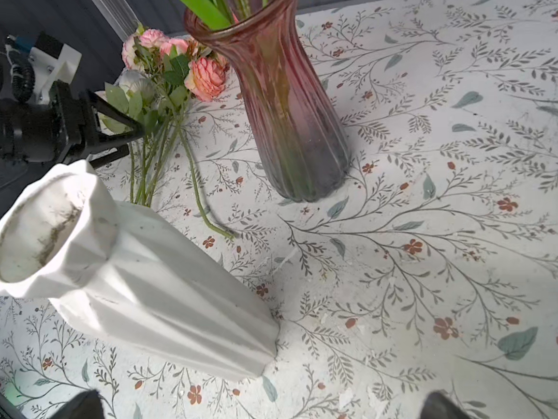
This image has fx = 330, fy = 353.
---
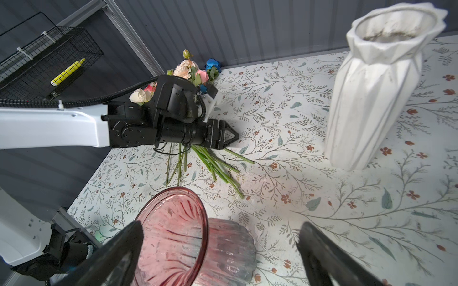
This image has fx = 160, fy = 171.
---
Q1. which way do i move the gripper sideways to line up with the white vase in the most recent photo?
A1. right

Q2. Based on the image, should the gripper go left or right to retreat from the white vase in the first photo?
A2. right

